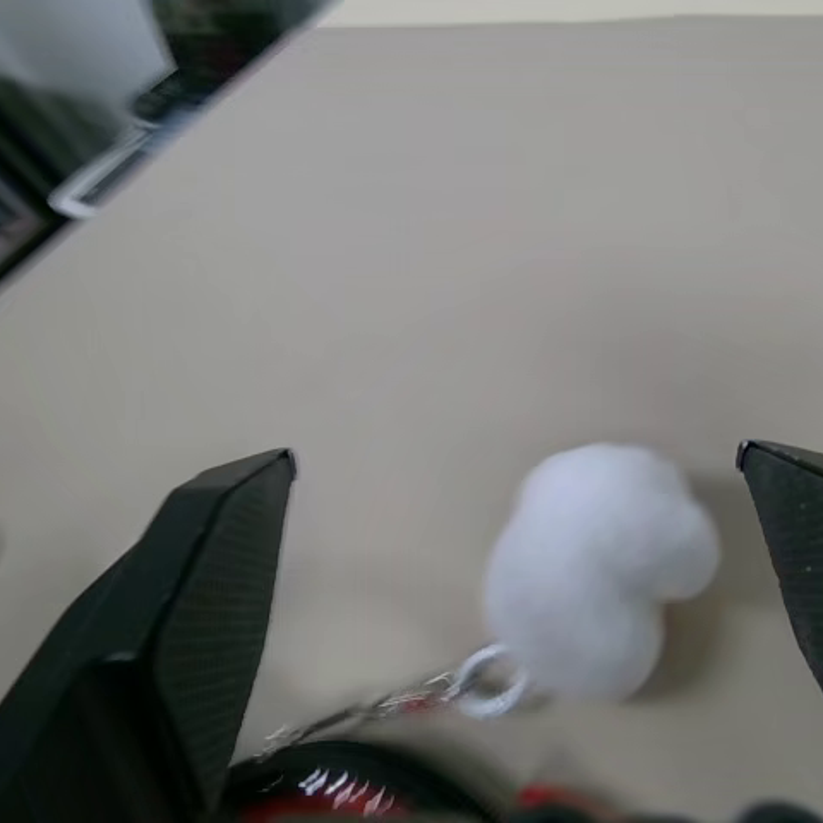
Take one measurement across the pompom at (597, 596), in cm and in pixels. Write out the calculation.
Actual span ≈ 6.2 cm
Endpoints: (582, 698), (620, 445)
Span in pixels = √((620 − 582)² + (698 − 445)²) = 256 px
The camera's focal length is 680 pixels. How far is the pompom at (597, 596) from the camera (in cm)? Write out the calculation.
Depth = focal length × actual span / span in pixels = 680 × 6.2 / 256 = 16.5 cm
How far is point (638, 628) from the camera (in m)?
0.155
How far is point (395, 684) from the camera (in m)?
0.195
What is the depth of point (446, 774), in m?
0.174
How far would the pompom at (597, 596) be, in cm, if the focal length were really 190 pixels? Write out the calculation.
Depth = focal length × actual span / span in pixels = 190 × 6.2 / 256 = 4.6 cm
